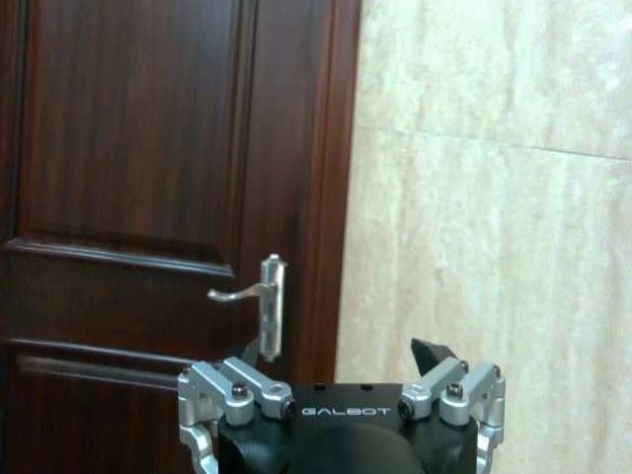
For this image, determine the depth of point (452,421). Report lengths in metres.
0.128 m
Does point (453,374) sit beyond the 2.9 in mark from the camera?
Yes
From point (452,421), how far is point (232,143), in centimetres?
55.7 cm
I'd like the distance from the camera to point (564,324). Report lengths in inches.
19.8 in
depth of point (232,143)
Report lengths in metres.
0.604 m
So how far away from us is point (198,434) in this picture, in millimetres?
146 mm
